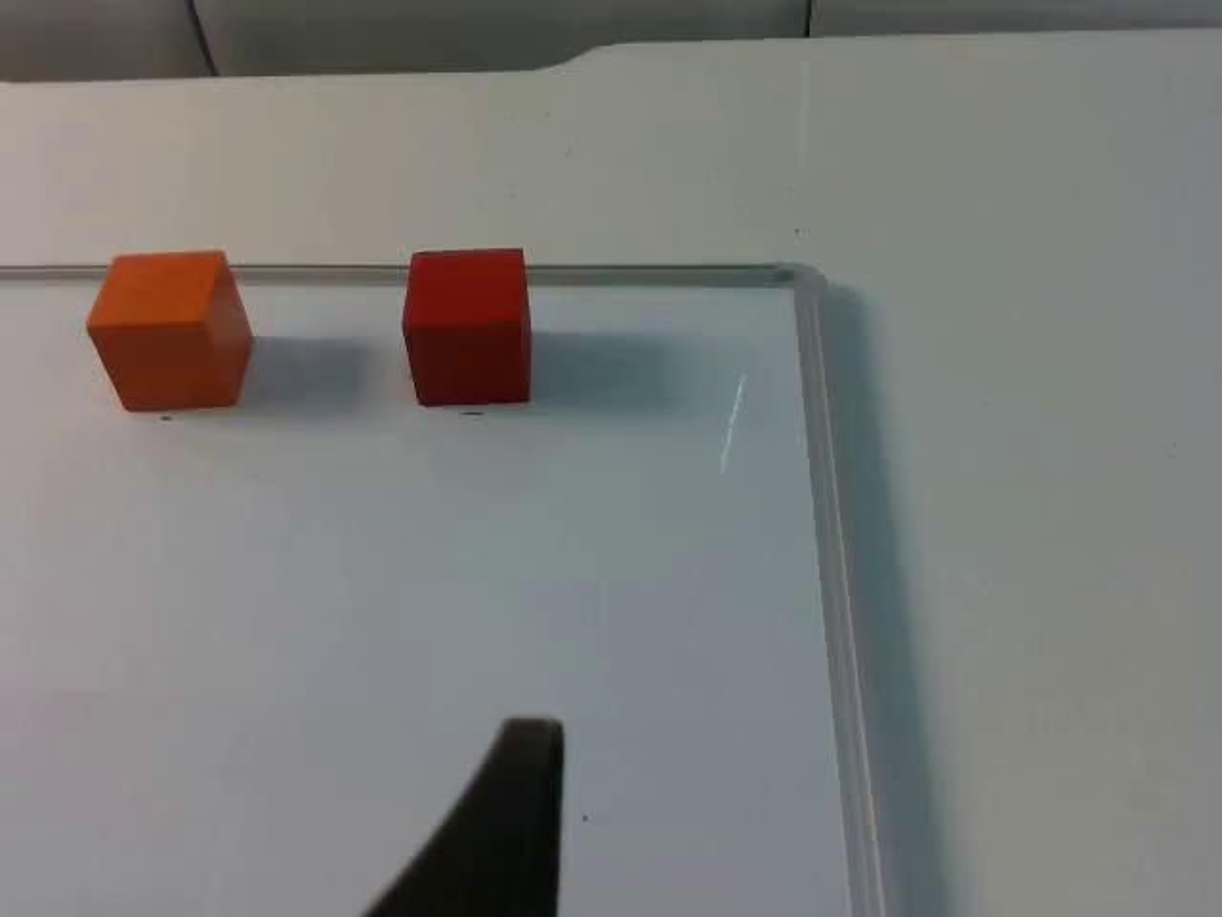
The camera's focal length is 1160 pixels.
**Question:** Packing a shelf left to right in the order shown in the photo, does the orange cube near 167,325 go in after or before the red cube near 464,310?
**Answer:** Before

**Question:** With left and right reversed by mistake, which of the orange cube near 167,325 or the red cube near 464,310 would be picked as 'the one on the left'?
**Answer:** The red cube

